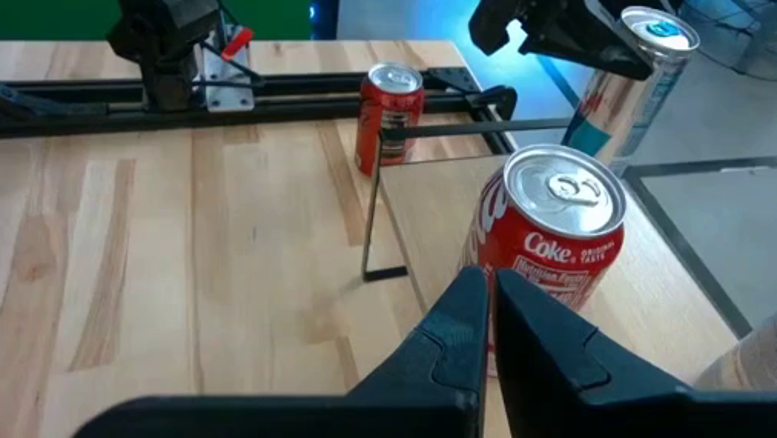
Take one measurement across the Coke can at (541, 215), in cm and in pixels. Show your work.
Physical span ≈ 6.4 cm
Endpoints: (482, 190), (621, 249)
Span in pixels = √((621 - 482)² + (249 - 190)²) = 151 px
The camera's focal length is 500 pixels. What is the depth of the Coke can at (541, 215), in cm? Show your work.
Depth = focal length · physical span / span in pixels = 500 · 6.4 / 151 = 21.2 cm
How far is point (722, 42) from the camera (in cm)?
317.4
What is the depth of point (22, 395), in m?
0.358
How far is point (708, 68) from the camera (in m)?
2.892
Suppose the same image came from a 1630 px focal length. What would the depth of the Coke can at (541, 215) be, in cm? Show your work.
Depth = focal length · physical span / span in pixels = 1630 · 6.4 / 151 = 69.1 cm
